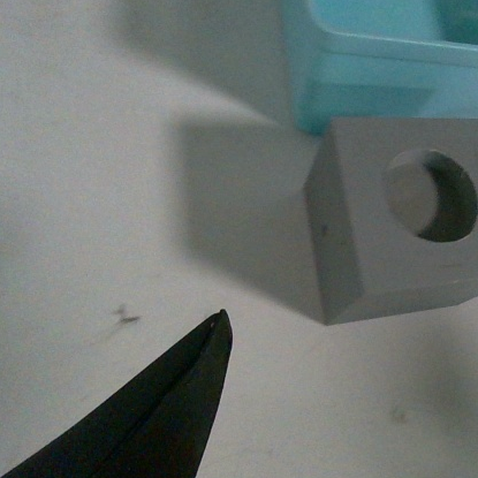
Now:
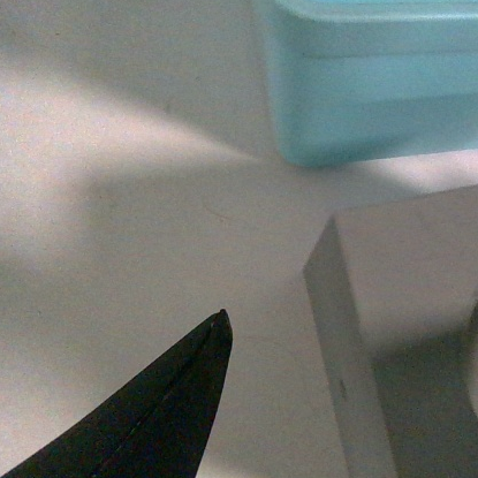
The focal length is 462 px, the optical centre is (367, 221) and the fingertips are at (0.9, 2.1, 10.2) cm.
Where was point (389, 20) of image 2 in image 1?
[367, 38]
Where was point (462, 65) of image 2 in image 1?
[401, 68]
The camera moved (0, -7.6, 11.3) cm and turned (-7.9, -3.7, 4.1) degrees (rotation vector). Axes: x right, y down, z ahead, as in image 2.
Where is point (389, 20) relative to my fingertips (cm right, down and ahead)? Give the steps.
In image 1: (367, 38)
Lens distortion: small
With the camera's turn undone = (367, 38) rotated by (7.9, 3.7, -4.1) degrees = (382, -41)
Shift in y = -41 - 20 = -61 px
Pixels from centre = -41 - 221 = -262 px
Depth = (focal length * move down - pixels from centre * move ahead) / shift = (462 * (-7.6) - (-262) * 11.3) / (-61) = (-3511.2 - (-2960.6)) / (-61) = -550.6 / (-61) = 9.0 cm
Right of the camera = (x - centre x) * depth / focal length = (389 - 367) * 9.0 / 462 = 0.4 cm
Down from the camera = (y - centre y) * depth / focal length = (20 - 221) * 9.0 / 462 = -3.9 cm
From the fingertips = (right, down, depth) - fingertips = (0.4, -3.9, 9.0) - (0.9, 2.1, 10.2) = (-0.5, -6.0, -1.2) cm
Between the fingers? no
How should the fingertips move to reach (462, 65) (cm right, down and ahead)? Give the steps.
In image 1: (401, 68)
Lens distortion: small
With the camera's turn undone = (401, 68) rotated by (7.9, 3.7, -4.1) degrees = (420, -11)
Shift in y = -11 - 65 = -76 px
Pixels from centre = -11 - 221 = -232 px
Depth = (focal length * move down - pixels from centre * move ahead) / shift = (462 * (-7.6) - (-232) * 11.3) / (-76) = (-3511.2 - (-2621.6)) / (-76) = -889.6 / (-76) = 11.7 cm
Right of the camera = (x - centre x) * depth / focal length = (462 - 367) * 11.7 / 462 = 2.4 cm
Down from the camera = (y - centre y) * depth / focal length = (65 - 221) * 11.7 / 462 = -4.0 cm
From the fingertips = (right, down, depth) - fingertips = (2.4, -4.0, 11.7) - (0.9, 2.1, 10.2) = (1.5, -6.1, 1.5) cm
Between the fingers? no
